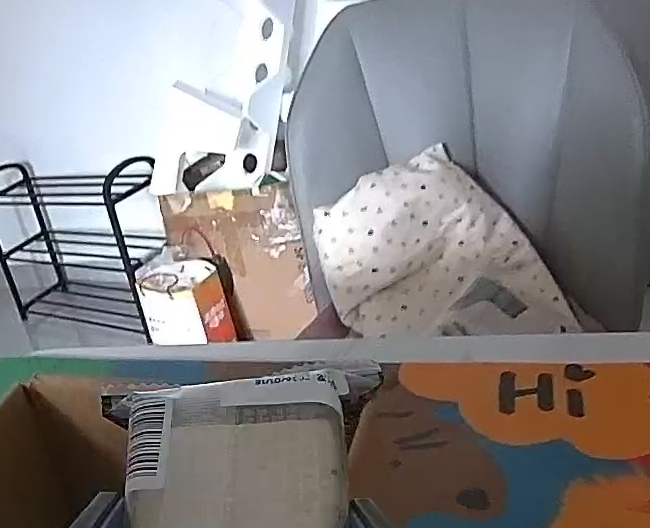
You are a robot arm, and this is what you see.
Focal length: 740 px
depth to the surface at column 346, row 45	978 millimeters.
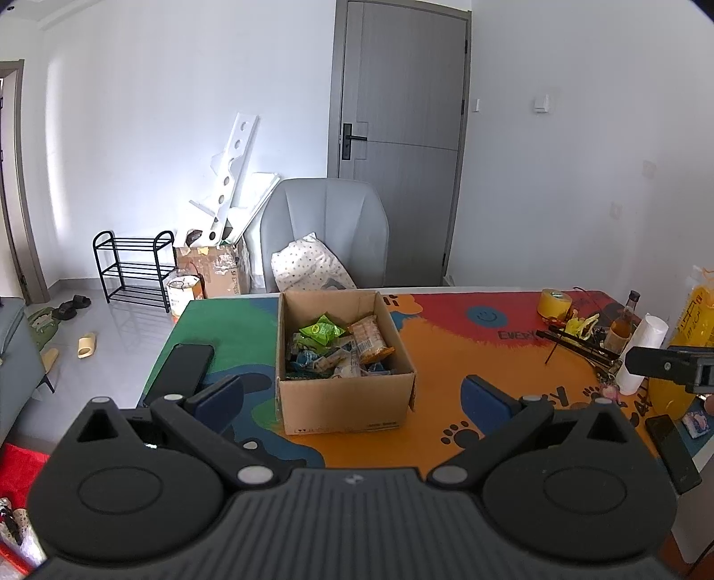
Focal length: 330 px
depth to the surface at column 298, row 183	1200 millimeters.
